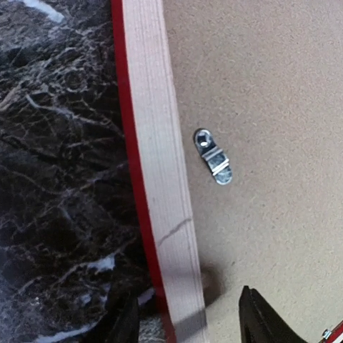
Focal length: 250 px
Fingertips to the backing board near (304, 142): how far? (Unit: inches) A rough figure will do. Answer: 4
